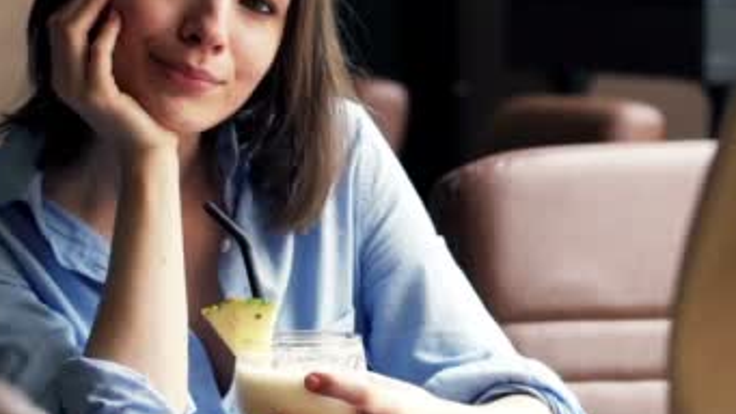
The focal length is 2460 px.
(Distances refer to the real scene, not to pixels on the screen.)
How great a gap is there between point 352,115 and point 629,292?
0.44 metres

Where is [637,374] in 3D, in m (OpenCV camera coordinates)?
(0.28, 0.18, 2.60)

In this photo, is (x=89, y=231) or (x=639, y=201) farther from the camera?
(x=639, y=201)

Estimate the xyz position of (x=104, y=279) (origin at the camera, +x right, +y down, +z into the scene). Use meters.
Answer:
(-0.23, 0.06, 2.11)

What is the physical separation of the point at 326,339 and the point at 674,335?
2.37ft

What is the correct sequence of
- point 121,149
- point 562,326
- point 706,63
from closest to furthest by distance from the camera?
1. point 121,149
2. point 562,326
3. point 706,63

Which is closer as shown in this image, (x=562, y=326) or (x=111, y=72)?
(x=111, y=72)

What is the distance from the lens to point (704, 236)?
4.03 feet

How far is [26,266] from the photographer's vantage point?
209cm

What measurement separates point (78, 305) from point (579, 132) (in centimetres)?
182

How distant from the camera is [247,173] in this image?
7.36 ft

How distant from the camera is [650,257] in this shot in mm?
2591

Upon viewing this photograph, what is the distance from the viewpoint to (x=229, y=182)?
2.23 meters

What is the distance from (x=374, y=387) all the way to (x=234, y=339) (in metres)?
0.12

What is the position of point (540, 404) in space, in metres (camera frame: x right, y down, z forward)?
(0.15, 0.17, 2.11)

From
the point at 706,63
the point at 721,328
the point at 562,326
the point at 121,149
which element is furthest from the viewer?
the point at 706,63

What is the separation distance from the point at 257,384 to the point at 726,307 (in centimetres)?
72

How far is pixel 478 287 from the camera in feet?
8.25

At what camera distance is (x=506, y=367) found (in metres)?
2.13

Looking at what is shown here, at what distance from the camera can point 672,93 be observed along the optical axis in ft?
23.8

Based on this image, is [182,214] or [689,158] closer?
[182,214]

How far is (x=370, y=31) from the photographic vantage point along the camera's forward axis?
788 centimetres

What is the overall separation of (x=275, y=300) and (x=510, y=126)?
6.03 feet
